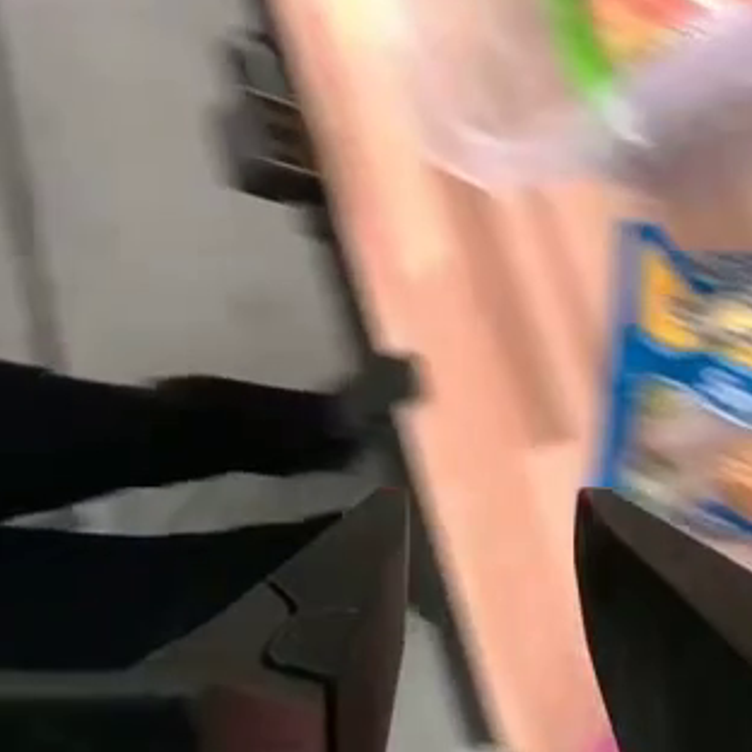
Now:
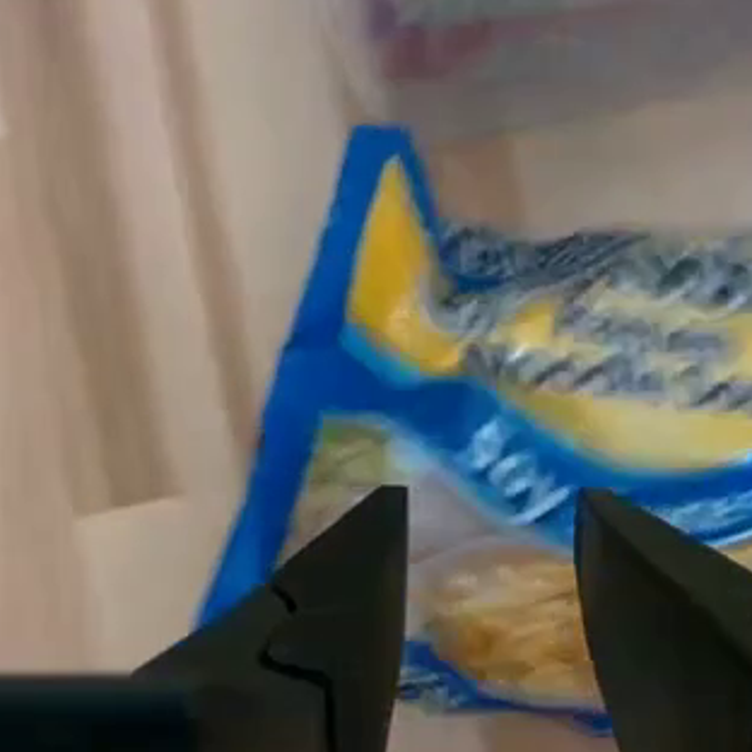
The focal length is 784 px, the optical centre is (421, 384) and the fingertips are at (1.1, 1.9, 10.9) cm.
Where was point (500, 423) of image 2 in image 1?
[725, 373]
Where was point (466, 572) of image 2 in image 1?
[725, 455]
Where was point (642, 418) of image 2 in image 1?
out of view
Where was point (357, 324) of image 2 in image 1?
[644, 329]
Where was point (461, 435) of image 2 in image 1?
[707, 383]
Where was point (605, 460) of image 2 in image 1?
out of view
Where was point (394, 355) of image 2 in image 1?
[666, 343]
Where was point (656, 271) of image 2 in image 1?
out of view
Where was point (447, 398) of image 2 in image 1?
[698, 363]
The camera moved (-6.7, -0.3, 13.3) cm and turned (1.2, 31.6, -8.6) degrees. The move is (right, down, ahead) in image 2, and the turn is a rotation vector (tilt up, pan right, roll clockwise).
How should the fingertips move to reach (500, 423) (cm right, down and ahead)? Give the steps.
Match in image 1: (725, 373)
Lens distortion: small
Corrected for the turn = (725, 373) rotated by (-1.2, -31.6, 8.6) degrees = (276, 401)
Shift in x = 276 - 500 = -224 px
Pixels from centre = 276 - 421 = -145 px
Depth = (focal length · move right - pixels from centre · move ahead) / shift = (784 · (-6.7) - (-145) · 13.3) / (-224) = (-5252.8 - (-1928.5)) / (-224) = -3324.3 / (-224) = 14.8 cm
Right of the camera = (x - centre x) · depth / focal length = (500 - 421) · 14.8 / 784 = 1.5 cm
Down from the camera = (y - centre y) · depth / focal length = (423 - 384) · 14.8 / 784 = 0.7 cm
Offset = (right, down, depth) - fingertips = (1.5, 0.7, 14.8) - (1.1, 1.9, 10.9) = (0.4, -1.2, 3.9) cm
Between the fingers? no
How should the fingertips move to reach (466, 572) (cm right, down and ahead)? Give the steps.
Match in image 1: (725, 455)
Lens distortion: small
Corrected for the turn = (725, 455) rotated by (-1.2, -31.6, 8.6) degrees = (264, 479)
Shift in x = 264 - 466 = -202 px
Pixels from centre = 264 - 421 = -157 px
Depth = (focal length · move right - pixels from centre · move ahead) / shift = (784 · (-6.7) - (-157) · 13.3) / (-202) = (-5252.8 - (-2088.1)) / (-202) = -3164.7 / (-202) = 15.7 cm
Right of the camera = (x - centre x) · depth / focal length = (466 - 421) · 15.7 / 784 = 0.9 cm
Down from the camera = (y - centre y) · depth / focal length = (572 - 384) · 15.7 / 784 = 3.8 cm
Offset = (right, down, depth) - fingertips = (0.9, 3.8, 15.7) - (1.1, 1.9, 10.9) = (-0.2, 1.9, 4.8) cm
Between the fingers? no
